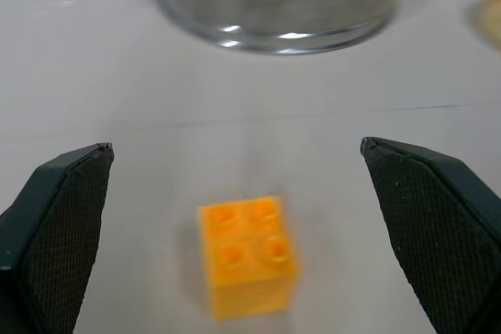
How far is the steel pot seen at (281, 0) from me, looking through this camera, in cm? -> Looks like 25.2cm.
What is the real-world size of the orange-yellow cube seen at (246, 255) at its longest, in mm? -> Looks like 46mm.
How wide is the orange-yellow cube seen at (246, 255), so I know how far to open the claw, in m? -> It's about 0.032m across.
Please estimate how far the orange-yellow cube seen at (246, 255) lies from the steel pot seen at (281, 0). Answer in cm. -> I get 18.7cm.
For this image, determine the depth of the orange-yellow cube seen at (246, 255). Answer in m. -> The orange-yellow cube seen at (246, 255) sits about 0.131m away.
